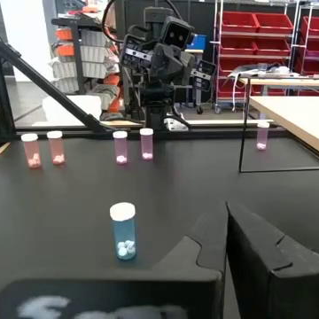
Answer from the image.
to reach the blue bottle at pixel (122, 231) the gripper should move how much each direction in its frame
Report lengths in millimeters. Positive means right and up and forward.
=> [-91, -126, 170]
